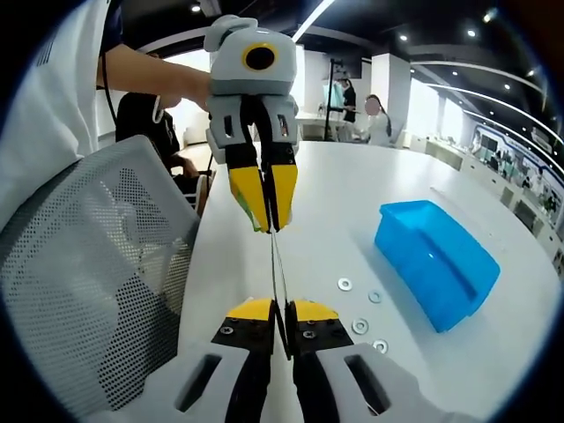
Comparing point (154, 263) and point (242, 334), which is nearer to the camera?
point (242, 334)

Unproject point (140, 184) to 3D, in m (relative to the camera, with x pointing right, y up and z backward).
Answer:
(-0.181, 0.039, -0.182)

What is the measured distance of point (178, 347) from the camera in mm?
108

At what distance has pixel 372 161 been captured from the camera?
55.4cm

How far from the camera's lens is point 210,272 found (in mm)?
182

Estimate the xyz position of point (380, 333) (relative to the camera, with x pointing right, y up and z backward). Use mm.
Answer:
(85, -104, -124)

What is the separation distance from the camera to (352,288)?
0.169 m

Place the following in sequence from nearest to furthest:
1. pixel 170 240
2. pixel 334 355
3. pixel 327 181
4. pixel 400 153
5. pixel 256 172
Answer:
pixel 334 355, pixel 256 172, pixel 170 240, pixel 327 181, pixel 400 153

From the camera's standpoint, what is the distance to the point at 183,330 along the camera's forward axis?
4.83 inches

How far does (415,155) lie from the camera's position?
0.760m

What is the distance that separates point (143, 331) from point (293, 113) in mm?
246

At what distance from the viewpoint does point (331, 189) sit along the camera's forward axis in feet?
1.164

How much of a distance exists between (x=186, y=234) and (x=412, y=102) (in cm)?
494.4

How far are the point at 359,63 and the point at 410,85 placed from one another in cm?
296.6

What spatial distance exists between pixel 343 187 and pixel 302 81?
4118 mm

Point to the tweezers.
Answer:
(274, 274)

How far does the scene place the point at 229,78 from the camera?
0.393 ft

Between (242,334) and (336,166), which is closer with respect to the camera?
(242,334)
